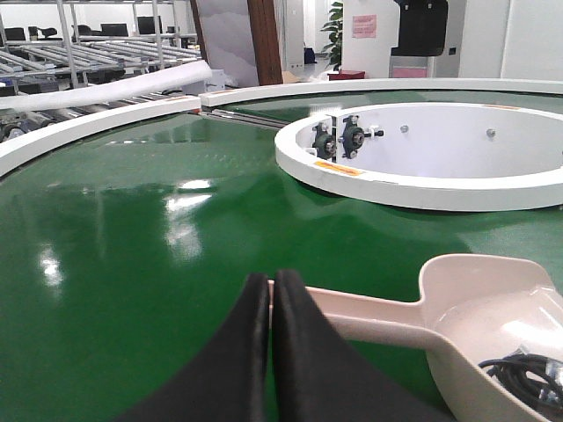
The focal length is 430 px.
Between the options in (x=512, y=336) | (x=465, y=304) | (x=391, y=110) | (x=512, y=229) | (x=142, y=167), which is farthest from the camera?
(x=391, y=110)

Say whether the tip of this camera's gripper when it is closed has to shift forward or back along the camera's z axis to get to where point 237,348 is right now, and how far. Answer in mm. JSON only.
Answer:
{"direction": "back", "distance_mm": 42}

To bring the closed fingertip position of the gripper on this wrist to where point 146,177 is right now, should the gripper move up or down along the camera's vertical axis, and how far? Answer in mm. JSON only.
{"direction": "up", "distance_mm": 56}

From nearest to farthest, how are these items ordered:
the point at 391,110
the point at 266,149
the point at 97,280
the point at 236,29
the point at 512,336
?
the point at 512,336
the point at 97,280
the point at 266,149
the point at 391,110
the point at 236,29

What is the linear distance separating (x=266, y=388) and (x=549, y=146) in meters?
0.845

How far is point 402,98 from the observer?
1.433m

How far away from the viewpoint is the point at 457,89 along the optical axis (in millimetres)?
1520

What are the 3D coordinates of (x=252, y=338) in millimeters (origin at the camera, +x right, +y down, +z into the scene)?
(-3, 28, 83)

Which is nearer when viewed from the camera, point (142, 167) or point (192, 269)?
point (192, 269)

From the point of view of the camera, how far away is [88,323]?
1.284 ft

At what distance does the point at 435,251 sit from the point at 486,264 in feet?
0.326

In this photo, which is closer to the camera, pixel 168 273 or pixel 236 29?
pixel 168 273

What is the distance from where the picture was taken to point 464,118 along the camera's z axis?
105.3 centimetres

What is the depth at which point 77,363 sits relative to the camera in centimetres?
34.6

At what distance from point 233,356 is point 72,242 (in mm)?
523

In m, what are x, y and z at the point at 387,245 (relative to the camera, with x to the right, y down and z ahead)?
(0.135, 0.062, 0.497)

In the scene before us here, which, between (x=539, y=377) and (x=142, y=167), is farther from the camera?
(x=142, y=167)

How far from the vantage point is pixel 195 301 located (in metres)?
0.415

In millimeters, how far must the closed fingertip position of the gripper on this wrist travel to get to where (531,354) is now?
256

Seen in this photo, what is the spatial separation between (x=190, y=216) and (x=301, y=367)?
0.536 metres

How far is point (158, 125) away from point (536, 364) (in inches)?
41.07

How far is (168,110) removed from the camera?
1284 mm

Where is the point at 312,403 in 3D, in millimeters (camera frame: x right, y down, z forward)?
(6, 30, 61)

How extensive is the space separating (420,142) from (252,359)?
1.108m

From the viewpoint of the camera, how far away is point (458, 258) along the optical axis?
1.217 ft

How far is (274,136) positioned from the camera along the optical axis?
998 millimetres

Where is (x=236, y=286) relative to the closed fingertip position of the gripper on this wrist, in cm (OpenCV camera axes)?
(-3.3, 6.5, 31.6)
